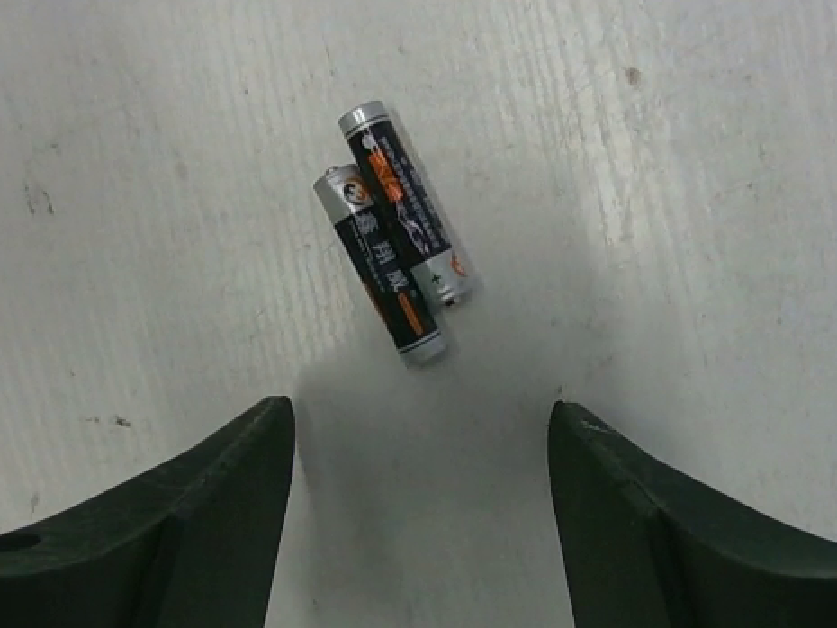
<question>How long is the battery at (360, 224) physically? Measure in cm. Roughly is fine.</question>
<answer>4 centimeters</answer>
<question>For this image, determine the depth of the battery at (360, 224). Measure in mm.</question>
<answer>142 millimeters</answer>
